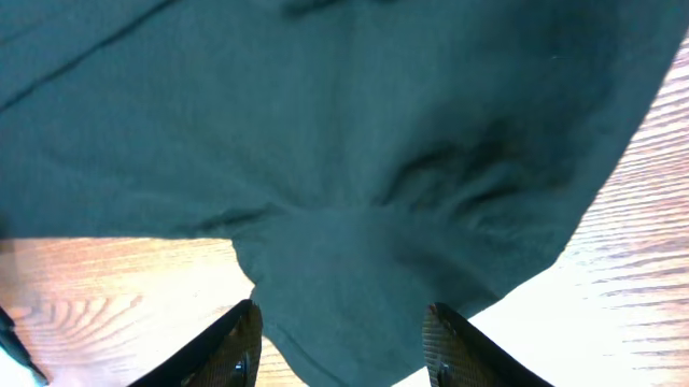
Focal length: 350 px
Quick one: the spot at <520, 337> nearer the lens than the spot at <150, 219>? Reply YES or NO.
YES

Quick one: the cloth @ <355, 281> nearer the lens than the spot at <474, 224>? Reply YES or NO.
NO

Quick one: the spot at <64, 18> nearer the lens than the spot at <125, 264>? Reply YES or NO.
YES

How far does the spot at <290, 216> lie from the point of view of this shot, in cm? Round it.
23 centimeters

